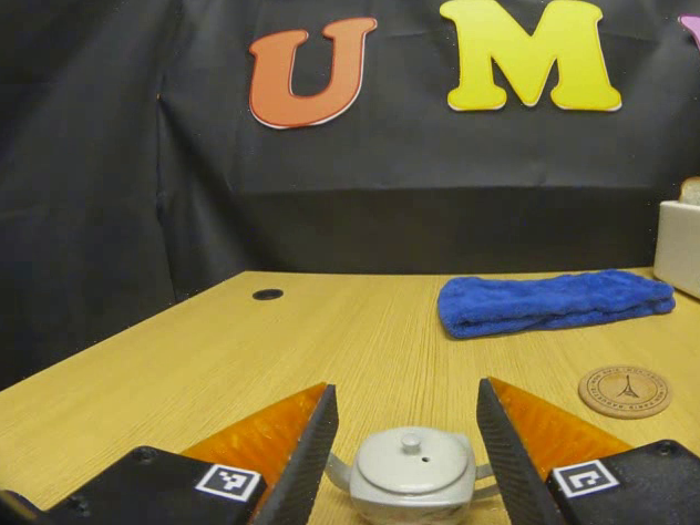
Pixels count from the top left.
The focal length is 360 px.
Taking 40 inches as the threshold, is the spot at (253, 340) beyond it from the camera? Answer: no
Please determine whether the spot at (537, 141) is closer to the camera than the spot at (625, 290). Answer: no
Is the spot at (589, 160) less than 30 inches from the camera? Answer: yes
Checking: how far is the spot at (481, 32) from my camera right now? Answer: 20.4 inches
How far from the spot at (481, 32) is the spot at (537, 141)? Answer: 11.1 inches
